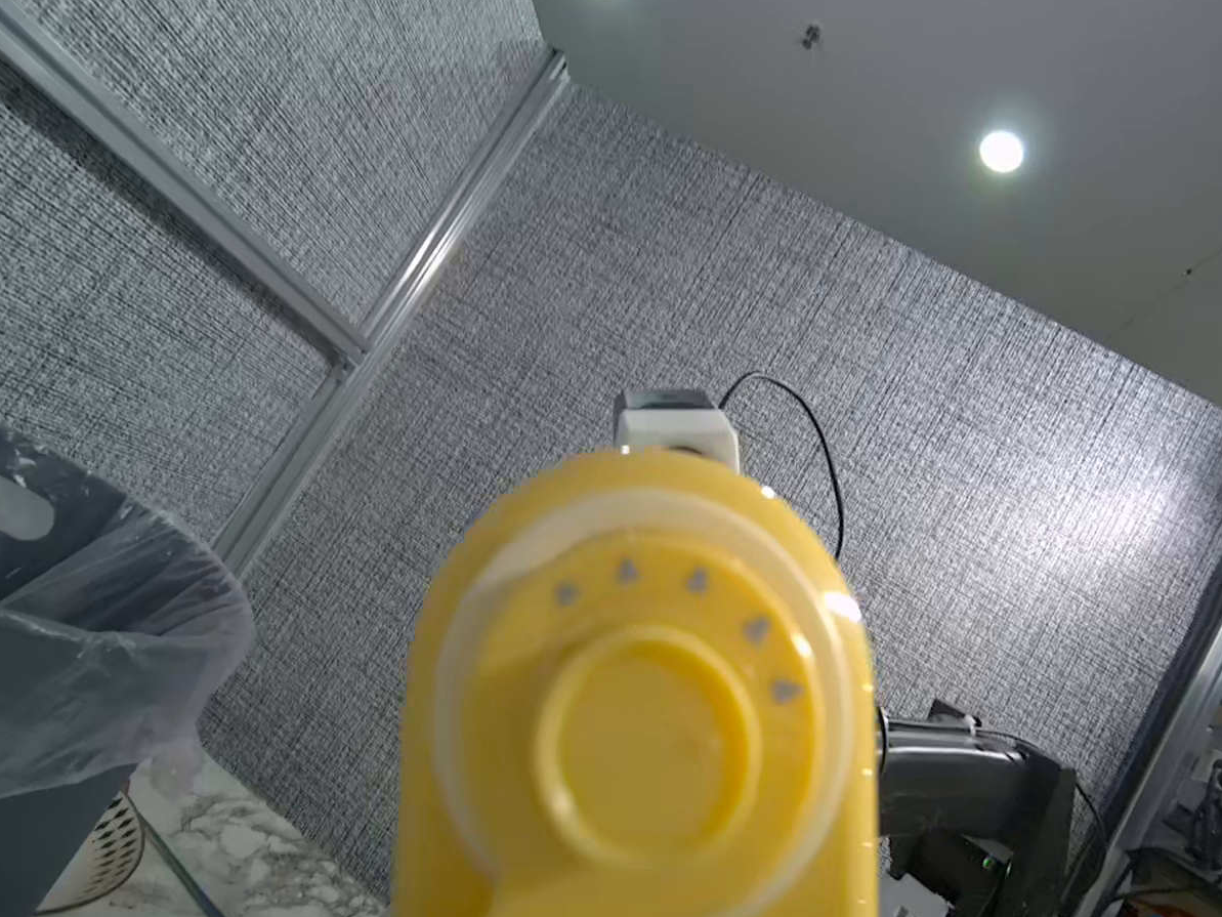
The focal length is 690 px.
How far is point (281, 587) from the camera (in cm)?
84.3
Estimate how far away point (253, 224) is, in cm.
67.7
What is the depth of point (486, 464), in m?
0.843
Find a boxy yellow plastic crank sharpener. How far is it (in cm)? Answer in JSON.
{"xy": [701, 760], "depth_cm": 6.2}
